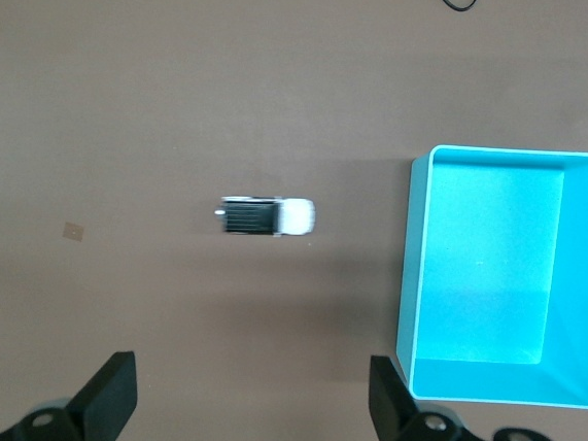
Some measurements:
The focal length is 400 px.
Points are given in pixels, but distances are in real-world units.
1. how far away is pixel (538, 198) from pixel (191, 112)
Around 52.1 centimeters, point to point.
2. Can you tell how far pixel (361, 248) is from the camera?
It's roughly 59.2 centimeters from the lens.
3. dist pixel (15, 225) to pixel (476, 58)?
Looks like 71.7 centimeters.
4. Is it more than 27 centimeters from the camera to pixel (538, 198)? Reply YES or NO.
YES.
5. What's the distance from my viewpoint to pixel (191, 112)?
57.0 centimeters from the camera.
